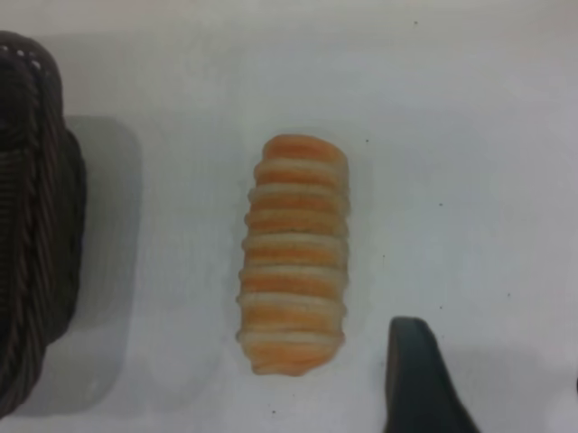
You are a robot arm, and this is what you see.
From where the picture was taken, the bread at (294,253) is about 30.9cm away.
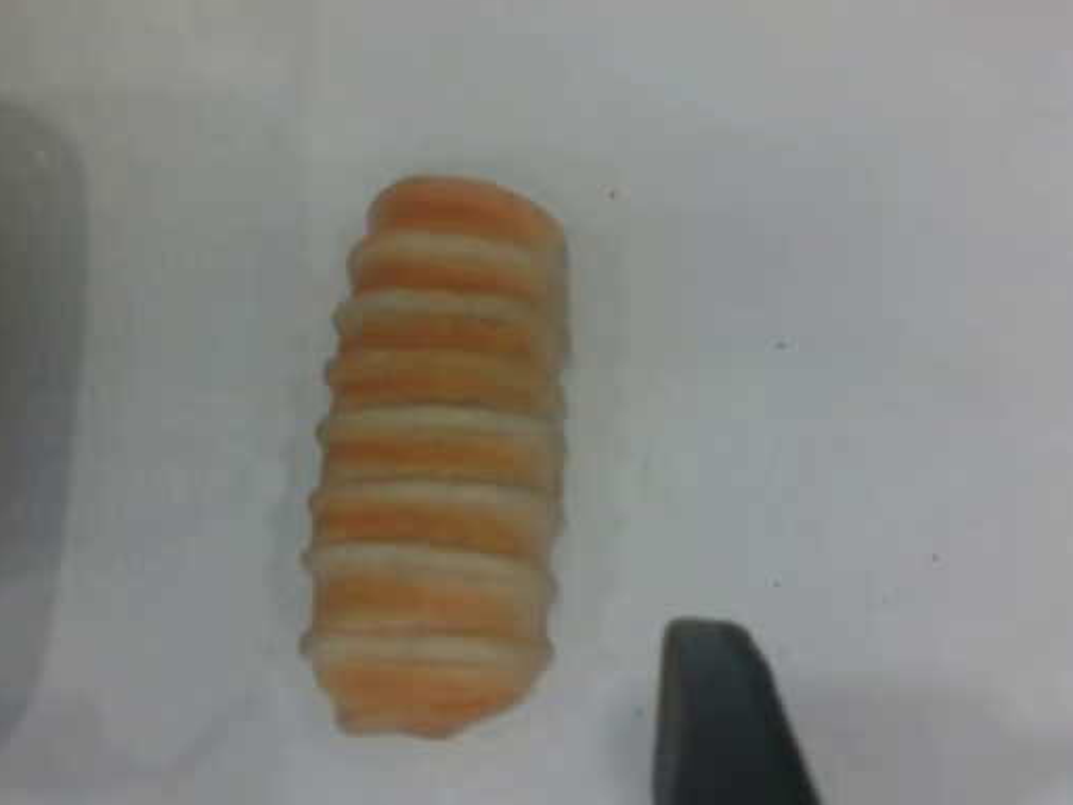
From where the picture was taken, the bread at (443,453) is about 30.8cm away.
